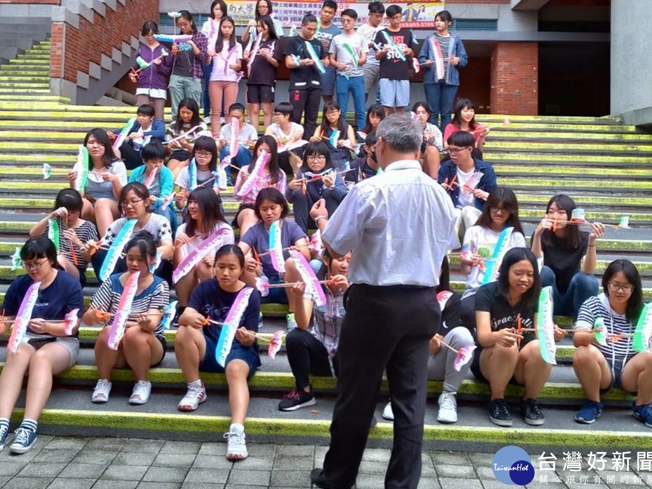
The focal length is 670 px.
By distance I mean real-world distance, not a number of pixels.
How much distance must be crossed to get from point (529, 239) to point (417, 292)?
3.54m

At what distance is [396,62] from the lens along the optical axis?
343 inches

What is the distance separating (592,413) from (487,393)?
64cm

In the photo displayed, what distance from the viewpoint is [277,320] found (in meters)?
5.25

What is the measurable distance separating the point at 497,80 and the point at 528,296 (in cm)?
1258

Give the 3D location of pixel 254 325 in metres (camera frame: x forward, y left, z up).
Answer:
(4.32, 0.46, -0.52)

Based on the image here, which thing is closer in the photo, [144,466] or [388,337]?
[388,337]

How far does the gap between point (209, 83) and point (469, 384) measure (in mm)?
6085

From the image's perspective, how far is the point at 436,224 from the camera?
3.13m

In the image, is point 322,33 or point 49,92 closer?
point 322,33

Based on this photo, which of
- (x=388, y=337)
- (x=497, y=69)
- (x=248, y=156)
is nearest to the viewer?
(x=388, y=337)

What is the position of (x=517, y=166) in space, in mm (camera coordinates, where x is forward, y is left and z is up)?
(8805, -2487, 1020)

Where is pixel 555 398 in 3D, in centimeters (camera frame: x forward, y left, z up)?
(439, -148, -100)

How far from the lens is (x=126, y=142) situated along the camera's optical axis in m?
7.36

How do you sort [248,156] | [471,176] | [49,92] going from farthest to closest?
[49,92]
[248,156]
[471,176]

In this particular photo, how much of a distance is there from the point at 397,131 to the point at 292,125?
15.0 feet

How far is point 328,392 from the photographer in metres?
4.49

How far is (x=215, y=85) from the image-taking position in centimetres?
888

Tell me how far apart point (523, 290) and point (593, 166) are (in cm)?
540

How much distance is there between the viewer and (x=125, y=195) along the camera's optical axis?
518 centimetres

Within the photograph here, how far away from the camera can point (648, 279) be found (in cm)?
601

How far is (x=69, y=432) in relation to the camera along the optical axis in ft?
13.4

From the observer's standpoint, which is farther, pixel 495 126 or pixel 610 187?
pixel 495 126
